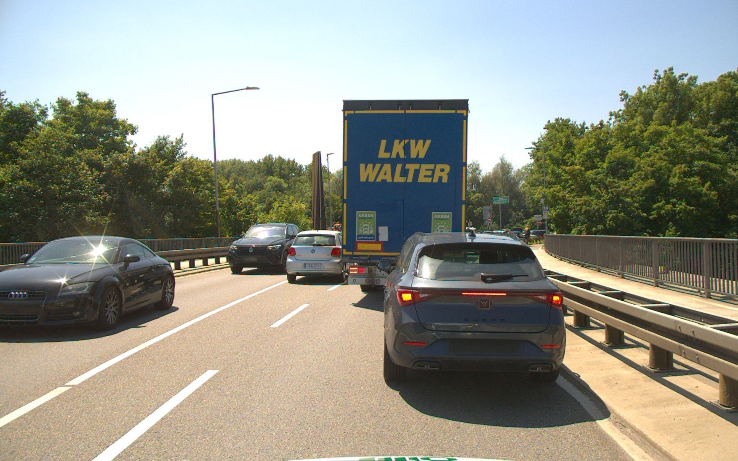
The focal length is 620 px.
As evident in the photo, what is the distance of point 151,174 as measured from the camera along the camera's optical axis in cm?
3160

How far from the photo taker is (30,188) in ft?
91.9

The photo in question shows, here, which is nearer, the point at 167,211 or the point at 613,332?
the point at 613,332

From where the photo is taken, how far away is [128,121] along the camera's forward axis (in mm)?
35842

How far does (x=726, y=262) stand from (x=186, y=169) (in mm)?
28309

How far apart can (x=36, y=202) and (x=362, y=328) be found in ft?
81.3

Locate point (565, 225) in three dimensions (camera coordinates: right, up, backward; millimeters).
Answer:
(15272, 94, -49854)

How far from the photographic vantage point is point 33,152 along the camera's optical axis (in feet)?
105

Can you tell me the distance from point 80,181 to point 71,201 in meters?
1.46

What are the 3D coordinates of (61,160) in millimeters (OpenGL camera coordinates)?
(-15020, 3028, -29698)

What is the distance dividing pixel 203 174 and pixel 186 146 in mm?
2249

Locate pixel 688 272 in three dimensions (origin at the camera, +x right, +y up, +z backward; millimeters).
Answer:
(5851, -815, -11598)

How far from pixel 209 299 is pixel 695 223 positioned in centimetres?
4529

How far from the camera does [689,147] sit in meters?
52.2

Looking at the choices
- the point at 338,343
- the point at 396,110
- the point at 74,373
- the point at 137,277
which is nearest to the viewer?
the point at 74,373

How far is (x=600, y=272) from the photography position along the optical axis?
17.0m

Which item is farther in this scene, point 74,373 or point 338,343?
point 338,343

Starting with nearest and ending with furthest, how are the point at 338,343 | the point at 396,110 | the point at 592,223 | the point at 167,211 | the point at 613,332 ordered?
the point at 613,332 → the point at 338,343 → the point at 396,110 → the point at 167,211 → the point at 592,223

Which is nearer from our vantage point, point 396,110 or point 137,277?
point 137,277

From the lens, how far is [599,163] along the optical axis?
162 ft

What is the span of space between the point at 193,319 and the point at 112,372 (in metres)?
3.75

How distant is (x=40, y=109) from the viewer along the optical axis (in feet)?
113

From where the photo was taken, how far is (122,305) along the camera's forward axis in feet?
31.8
